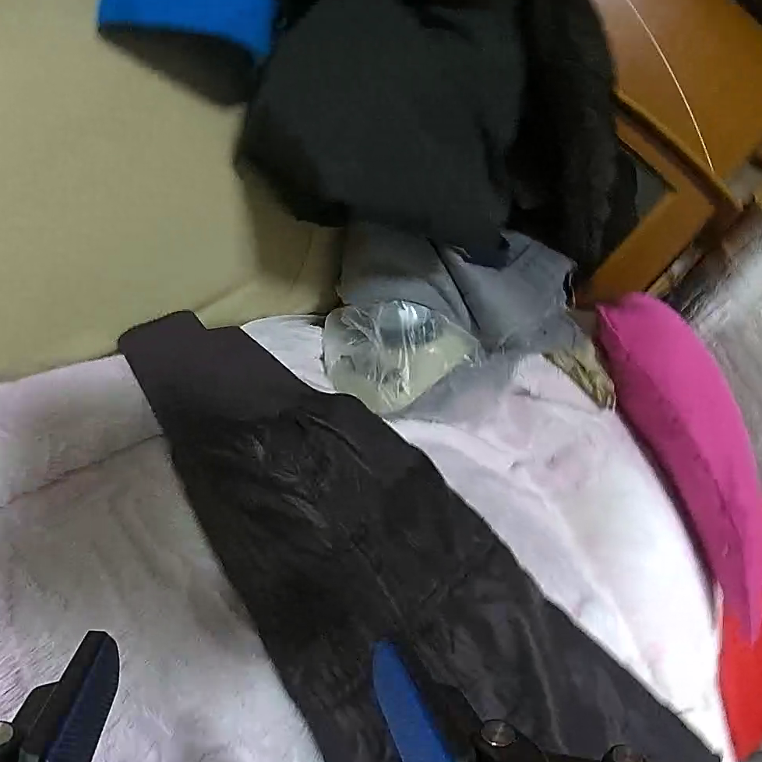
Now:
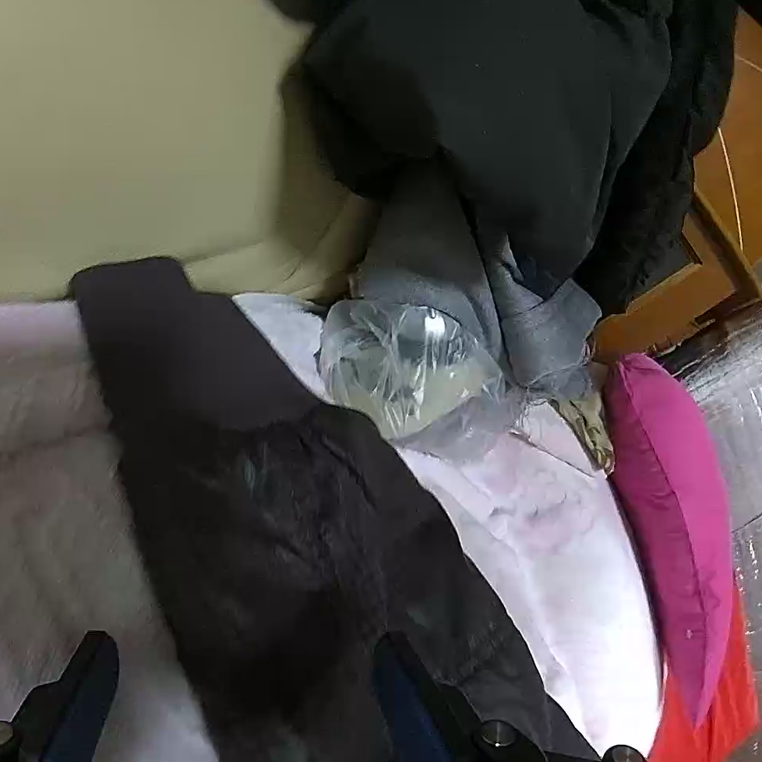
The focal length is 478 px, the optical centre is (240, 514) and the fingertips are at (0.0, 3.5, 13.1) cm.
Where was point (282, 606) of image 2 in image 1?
[297, 542]
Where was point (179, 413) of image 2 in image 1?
[208, 420]
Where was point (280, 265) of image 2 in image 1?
[275, 293]
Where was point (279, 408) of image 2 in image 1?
[278, 401]
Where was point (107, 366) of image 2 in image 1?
[153, 395]
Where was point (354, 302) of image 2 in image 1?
[342, 309]
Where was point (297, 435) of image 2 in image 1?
[292, 417]
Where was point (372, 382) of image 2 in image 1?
[366, 371]
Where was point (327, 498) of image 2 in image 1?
[321, 458]
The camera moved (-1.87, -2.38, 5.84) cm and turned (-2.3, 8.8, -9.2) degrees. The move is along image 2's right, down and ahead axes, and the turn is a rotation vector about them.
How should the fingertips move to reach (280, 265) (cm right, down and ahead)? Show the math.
In image 1: (275, 293)
Lens distortion: significant, but it mostly cancels in the depth
With the camera's turn undone = (275, 293) rotated by (2.3, -8.8, 9.2) degrees = (239, 273)
Parallax in x = 239 - 280 = -41 px
Pixels from centre = 239 - 240 = -1 px
Depth = (focal length × move right - pixels from centre × move ahead) / parallax = (478 × (-1.87) - (-1) × 5.84) / (-41) = (-893.86 - (-5.84)) / (-41) = -888.02 / (-41) = 21.7 cm
Right of the camera ≈ 2.0 cm
Down from the camera ≈ -12.6 cm
Offset = (right, down, depth) - fingertips = (2.0, -12.6, 21.7) - (0.0, 3.5, 13.1) = (2.0, -16.1, 8.6) cm
Between the fingers? no
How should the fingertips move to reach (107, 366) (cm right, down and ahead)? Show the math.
In image 1: (153, 395)
Lens distortion: too large to triangulate
Estimated depth ≈ 13.6 cm
Right of the camera ≈ -4.1 cm
Down from the camera ≈ -4.5 cm
Offset = (right, down, depth) - fingertips = (-4.1, -4.5, 13.6) - (0.0, 3.5, 13.1) = (-4.1, -8.0, 0.5) cm
Between the fingers? no
